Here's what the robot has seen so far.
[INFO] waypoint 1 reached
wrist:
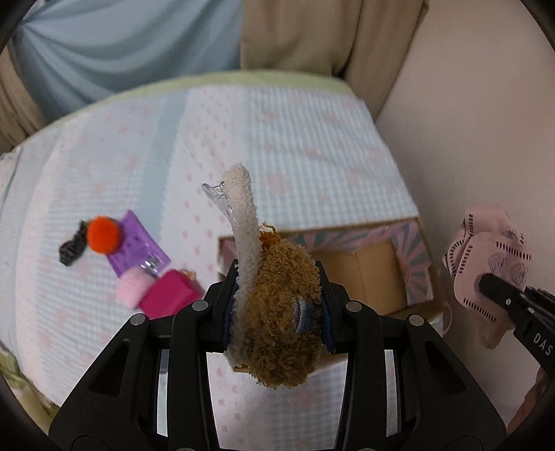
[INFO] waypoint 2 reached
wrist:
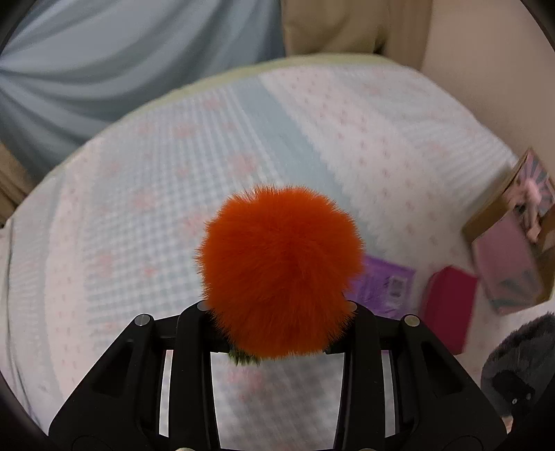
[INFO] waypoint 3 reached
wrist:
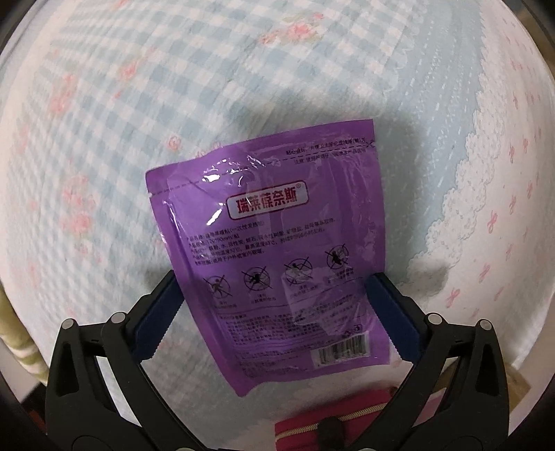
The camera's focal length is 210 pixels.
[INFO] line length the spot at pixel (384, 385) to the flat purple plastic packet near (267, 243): 16 centimeters.
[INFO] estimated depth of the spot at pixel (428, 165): 9 centimeters.
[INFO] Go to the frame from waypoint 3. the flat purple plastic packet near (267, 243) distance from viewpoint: 9 centimeters.
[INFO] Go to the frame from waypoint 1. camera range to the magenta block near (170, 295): 29 centimeters.
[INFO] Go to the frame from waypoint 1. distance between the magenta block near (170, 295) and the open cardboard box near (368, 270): 33 centimeters.
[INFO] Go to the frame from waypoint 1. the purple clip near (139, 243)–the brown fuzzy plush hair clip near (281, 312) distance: 37 centimeters.
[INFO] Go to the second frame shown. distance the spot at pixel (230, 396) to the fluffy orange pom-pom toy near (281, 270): 19 centimeters.
